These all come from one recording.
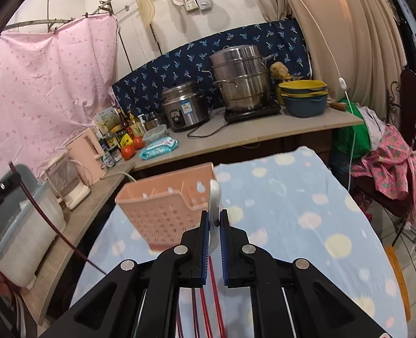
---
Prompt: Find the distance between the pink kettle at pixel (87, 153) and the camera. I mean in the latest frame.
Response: 66.9 cm.

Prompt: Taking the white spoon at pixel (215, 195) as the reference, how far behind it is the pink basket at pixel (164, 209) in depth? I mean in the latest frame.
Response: 16.8 cm.

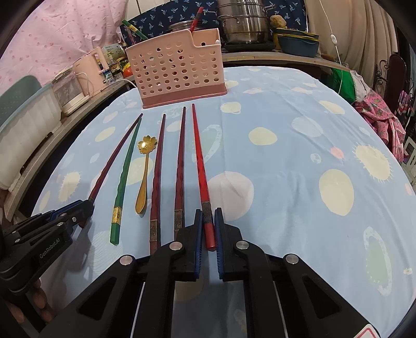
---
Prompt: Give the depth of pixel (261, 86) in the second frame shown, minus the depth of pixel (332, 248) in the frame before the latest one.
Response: 7.9 cm.

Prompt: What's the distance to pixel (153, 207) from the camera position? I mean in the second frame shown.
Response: 13.7 cm.

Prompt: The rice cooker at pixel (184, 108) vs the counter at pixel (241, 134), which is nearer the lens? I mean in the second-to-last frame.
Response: The counter.

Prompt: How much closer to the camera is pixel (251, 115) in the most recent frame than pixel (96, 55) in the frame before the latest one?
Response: 65.1 cm.

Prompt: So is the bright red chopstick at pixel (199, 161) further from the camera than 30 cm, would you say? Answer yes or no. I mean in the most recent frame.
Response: No.

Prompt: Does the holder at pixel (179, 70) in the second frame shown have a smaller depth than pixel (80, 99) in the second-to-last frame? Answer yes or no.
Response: Yes.

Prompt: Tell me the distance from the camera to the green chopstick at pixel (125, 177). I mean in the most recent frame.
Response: 17.6 cm.

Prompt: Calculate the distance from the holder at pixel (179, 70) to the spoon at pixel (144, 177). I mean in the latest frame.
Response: 21.5 cm.

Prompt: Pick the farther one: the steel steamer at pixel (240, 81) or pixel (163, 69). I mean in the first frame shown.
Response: Pixel (163, 69).

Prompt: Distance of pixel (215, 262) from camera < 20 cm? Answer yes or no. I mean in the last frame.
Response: Yes.

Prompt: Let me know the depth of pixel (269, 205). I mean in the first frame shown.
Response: 36.0 cm.

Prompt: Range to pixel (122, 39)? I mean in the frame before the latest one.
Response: 97.9 cm.

